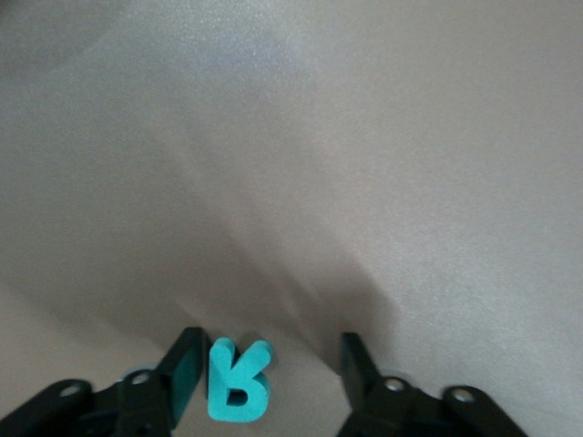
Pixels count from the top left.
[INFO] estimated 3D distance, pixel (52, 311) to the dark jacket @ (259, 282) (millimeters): not in view
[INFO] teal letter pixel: (237, 381)
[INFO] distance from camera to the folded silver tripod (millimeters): not in the image
